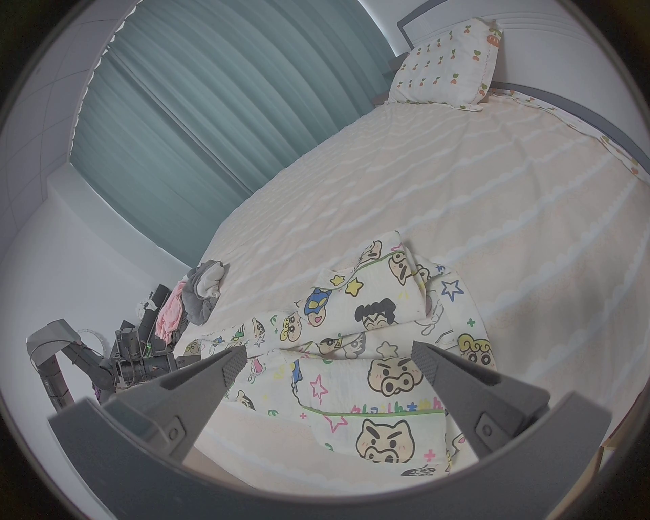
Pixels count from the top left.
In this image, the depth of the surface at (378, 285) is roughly 18.9 cm.
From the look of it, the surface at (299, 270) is 34.5 cm from the camera.
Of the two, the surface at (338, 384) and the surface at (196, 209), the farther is the surface at (196, 209).
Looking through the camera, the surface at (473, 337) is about 12.8 cm away.
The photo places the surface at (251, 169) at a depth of 140.1 cm.
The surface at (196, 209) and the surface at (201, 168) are 49.2 cm apart.
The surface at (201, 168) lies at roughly 131.2 cm from the camera.
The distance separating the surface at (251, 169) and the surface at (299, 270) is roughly 147.9 cm.
